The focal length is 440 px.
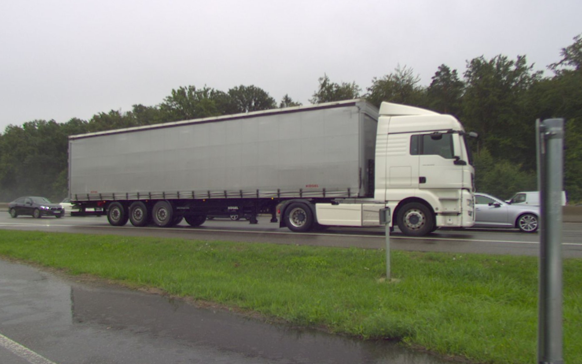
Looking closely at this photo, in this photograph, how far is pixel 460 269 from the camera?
7564 millimetres

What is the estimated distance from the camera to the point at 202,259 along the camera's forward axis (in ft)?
31.4

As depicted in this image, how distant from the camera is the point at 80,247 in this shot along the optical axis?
1148cm

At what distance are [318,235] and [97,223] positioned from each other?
33.6 ft

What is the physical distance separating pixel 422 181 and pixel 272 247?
5.27 m

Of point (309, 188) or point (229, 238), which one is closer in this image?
point (229, 238)

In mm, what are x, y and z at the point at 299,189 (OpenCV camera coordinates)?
(255, 250, 14332)

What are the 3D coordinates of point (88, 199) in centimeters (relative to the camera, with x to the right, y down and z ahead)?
(-891, 75, 1851)

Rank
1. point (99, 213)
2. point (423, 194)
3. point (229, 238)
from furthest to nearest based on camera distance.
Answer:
point (99, 213) > point (423, 194) > point (229, 238)

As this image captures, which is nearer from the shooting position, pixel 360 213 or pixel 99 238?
pixel 99 238

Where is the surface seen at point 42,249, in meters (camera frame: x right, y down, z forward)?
(-6.79, 1.78, 11.34)

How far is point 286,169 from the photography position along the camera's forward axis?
14.6 meters

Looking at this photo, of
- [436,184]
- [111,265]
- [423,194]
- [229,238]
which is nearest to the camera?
[111,265]

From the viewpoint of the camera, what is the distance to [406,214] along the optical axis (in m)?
13.3

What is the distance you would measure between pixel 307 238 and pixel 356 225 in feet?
6.95

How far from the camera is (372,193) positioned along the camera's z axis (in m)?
13.4

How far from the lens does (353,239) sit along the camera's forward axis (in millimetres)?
11843

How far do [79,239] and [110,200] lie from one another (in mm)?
5667

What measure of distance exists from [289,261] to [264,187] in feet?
20.7

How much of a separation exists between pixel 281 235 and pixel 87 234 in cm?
630

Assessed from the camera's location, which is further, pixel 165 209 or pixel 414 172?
pixel 165 209

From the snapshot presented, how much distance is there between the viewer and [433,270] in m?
7.71

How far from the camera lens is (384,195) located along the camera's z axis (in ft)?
43.5
